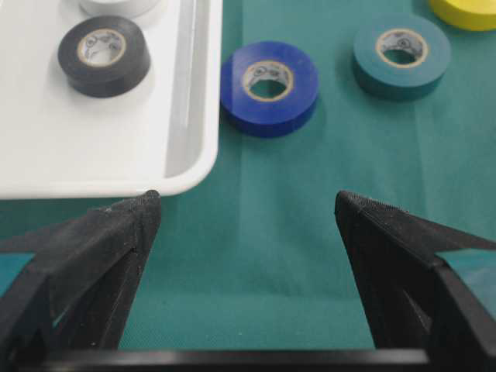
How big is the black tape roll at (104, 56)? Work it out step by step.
True size ≈ 6.4 cm
Opposite edges: (67, 75), (143, 37)
Apparent size = sqrt((143 - 67)^2 + (75 - 37)^2) = 85 px
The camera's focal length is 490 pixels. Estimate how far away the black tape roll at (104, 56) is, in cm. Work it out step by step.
Distance = focal length * true size / apparent size = 490 * 6.4 / 85 = 36.9 cm
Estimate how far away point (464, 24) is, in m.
0.385
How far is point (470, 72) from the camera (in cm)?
37.1
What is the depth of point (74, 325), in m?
0.126
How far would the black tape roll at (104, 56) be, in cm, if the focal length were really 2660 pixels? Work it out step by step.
Distance = focal length * true size / apparent size = 2660 * 6.4 / 85 = 200.3 cm
